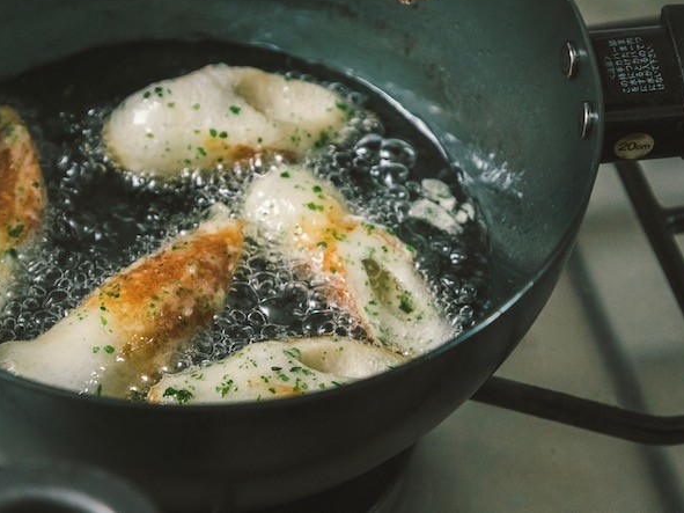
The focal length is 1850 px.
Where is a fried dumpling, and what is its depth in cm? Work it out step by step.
Pixel: (134, 319)
Edges: (32, 380), (241, 244)
Size in pixels = sqrt((241 - 32)**2 + (380 - 244)**2) = 249 px
Physical size ~ 6.1 cm
Depth = focal length * physical size / size in pixels = 1850 * 6.1 / 249 = 45.3 cm
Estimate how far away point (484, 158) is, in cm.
51.4
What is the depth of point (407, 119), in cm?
52.9
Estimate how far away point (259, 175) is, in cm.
50.3
